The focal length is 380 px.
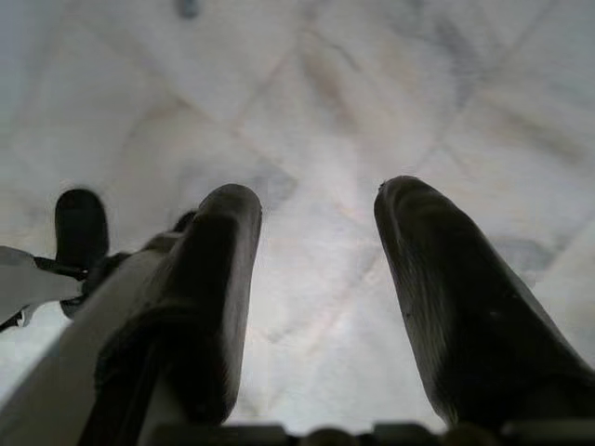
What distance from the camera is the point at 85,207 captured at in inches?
22.20

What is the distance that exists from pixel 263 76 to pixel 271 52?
1.57 inches

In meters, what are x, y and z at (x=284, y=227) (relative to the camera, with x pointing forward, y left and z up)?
(0.640, 0.023, -0.015)

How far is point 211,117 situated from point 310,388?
0.502m

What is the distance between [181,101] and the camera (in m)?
0.588

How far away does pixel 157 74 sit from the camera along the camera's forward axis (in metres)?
0.577

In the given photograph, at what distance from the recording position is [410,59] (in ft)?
2.078

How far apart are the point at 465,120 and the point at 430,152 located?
0.283ft

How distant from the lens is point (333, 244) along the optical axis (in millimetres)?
654

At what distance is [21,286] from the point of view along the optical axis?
38.5cm

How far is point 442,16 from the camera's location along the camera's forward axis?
0.634 metres

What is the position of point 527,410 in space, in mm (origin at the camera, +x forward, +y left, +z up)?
(64, -39, -33)

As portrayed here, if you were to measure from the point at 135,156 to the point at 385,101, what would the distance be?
0.419 meters

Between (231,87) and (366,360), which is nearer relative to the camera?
(231,87)

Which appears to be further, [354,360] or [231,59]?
[354,360]

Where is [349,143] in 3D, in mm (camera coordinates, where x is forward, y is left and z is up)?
(636, -87, 127)

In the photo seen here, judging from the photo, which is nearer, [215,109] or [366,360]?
[215,109]

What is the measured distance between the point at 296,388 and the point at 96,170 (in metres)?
0.501

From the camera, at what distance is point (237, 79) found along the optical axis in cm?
59.7

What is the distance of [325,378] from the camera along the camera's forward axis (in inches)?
26.72

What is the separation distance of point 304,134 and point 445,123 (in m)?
0.251
